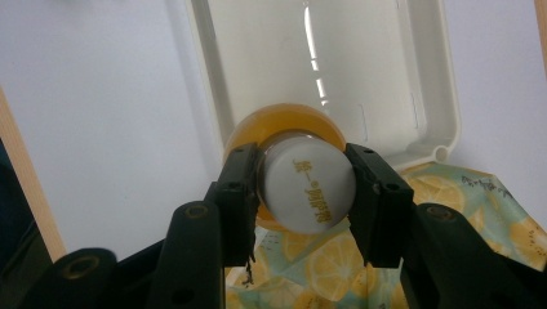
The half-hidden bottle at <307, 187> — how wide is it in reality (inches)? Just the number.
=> 1.2
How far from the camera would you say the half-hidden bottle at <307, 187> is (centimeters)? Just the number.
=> 8.9
